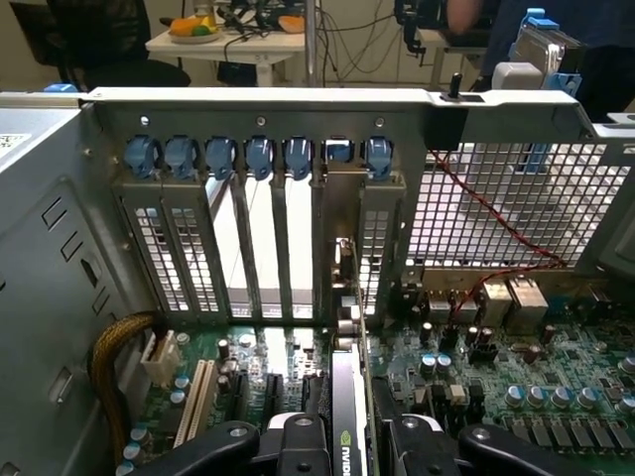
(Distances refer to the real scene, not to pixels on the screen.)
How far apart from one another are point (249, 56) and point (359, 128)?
4.660 ft

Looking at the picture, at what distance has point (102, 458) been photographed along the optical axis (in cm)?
19.7

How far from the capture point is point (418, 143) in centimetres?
19.4

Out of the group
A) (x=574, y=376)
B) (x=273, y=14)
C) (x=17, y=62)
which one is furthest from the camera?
(x=17, y=62)

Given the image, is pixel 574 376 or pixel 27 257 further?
pixel 574 376

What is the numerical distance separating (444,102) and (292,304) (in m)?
0.151

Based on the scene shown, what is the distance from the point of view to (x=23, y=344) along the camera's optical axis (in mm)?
145

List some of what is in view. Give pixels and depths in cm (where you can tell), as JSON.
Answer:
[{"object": "motherboard", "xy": [517, 387], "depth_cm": 22.0}, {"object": "gpu", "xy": [345, 392]}, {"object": "yellow-sleeved cable", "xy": [109, 347]}]

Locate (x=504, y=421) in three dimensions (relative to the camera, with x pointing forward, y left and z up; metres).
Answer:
(0.213, -0.104, -0.099)

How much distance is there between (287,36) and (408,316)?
151.8 cm

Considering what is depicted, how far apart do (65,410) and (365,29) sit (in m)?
2.448

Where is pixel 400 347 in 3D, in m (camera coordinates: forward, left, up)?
(0.252, -0.054, -0.068)

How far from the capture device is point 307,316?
0.865ft

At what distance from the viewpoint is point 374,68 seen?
7.706ft

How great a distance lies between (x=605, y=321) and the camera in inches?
10.50

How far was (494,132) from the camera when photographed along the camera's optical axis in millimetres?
189

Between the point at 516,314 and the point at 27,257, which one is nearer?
the point at 27,257

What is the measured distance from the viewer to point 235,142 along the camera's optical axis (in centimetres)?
19.9
